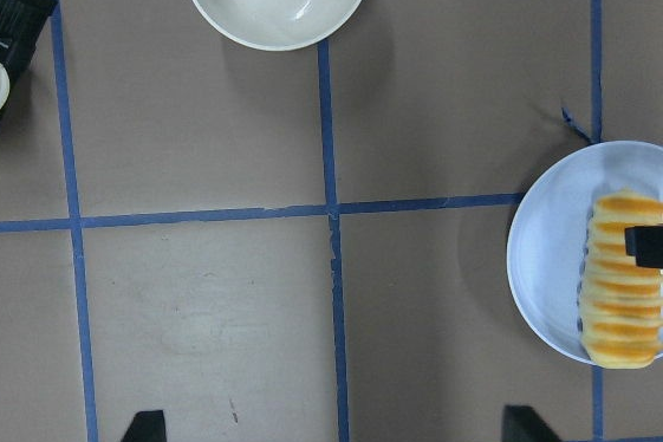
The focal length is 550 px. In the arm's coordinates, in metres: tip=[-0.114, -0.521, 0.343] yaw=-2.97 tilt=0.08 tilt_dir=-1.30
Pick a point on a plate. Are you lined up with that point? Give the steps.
Plate: pixel (546, 258)
Going straight down, the gripper lands at: (307, 270)
Gap right in the picture ≈ 0.220 m
Gap up in the picture ≈ 0.006 m
Picture right, in the arm's axes = (cos(yaw), sin(yaw)) = (cos(-2.97), sin(-2.97)) = (-0.985, -0.171)
Picture up, in the arm's axes = (-sin(yaw), cos(yaw)) = (0.171, -0.985)
Move = gap right × picture right + gap up × picture up = 0.220 × (-0.985, -0.171) + 0.006 × (0.171, -0.985) = (-0.216, -0.044) m
Target = tip + move = (-0.114, -0.521) + (-0.216, -0.044) = (-0.330, -0.565) m
Length of the move = √((-0.216)² + (-0.044)²) = 0.220 m
Lined up (within 0.02 m)? 0.220 ≥ 0.02, so no
